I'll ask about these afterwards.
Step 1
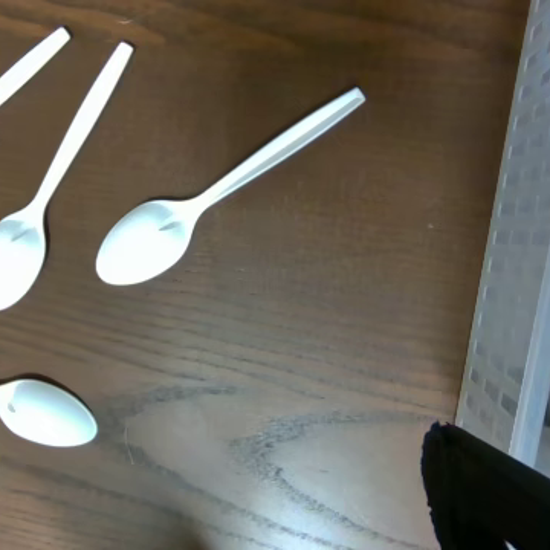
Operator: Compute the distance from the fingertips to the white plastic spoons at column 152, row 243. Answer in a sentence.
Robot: The distance separating the white plastic spoons at column 152, row 243 from the fingertips is 7.3 inches.
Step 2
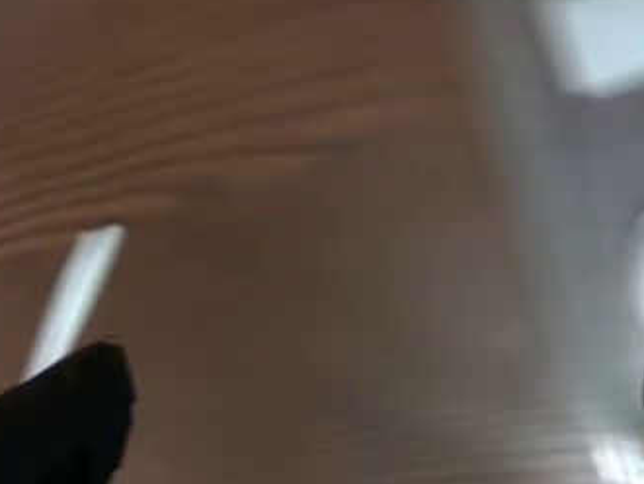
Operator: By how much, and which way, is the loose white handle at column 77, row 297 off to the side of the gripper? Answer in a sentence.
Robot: The lateral offset of the loose white handle at column 77, row 297 from the gripper fingertips is 6.6 inches to the left.
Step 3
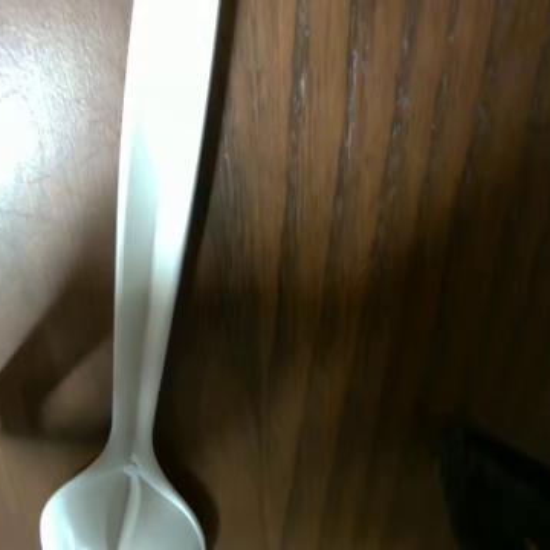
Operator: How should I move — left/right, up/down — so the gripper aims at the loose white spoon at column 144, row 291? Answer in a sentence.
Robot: The sideways and vertical offset from the gripper's axis to the loose white spoon at column 144, row 291 is 0.4 inches to the left and 1.2 inches up.
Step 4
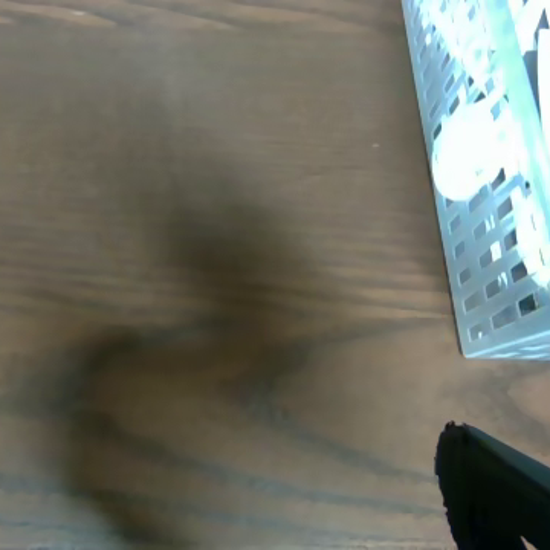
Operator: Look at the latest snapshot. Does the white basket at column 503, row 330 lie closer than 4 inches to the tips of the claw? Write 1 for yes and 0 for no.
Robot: 0
